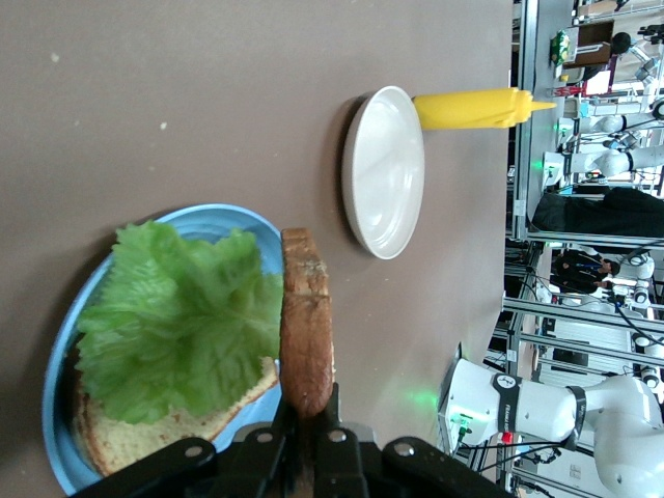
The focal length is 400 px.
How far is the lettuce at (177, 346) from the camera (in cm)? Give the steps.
Real span ≈ 10.6 cm
Opposite edges: (173, 411), (184, 237)
Apparent span = sqrt((184 - 173)^2 + (411 - 237)^2) = 174 px
Distance from the camera = focal length * real span / apparent span = 400 * 10.6 / 174 = 24.4 cm
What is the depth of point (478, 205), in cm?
112.0
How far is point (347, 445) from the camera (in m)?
0.113
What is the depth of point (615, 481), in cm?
81.2
